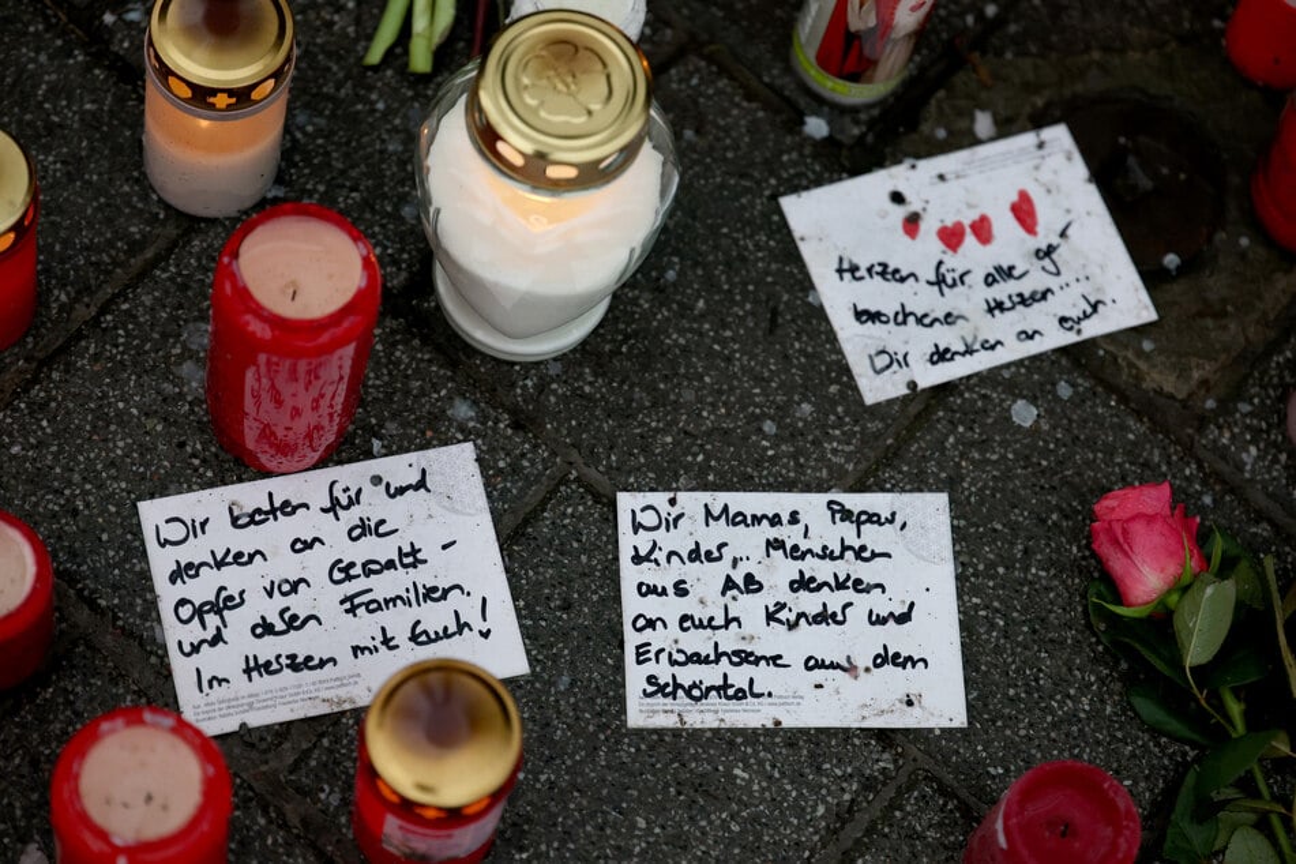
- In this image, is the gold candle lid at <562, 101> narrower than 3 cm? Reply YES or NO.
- NO
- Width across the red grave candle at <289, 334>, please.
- about 6.2 cm
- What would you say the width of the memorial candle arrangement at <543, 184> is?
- about 10.3 cm
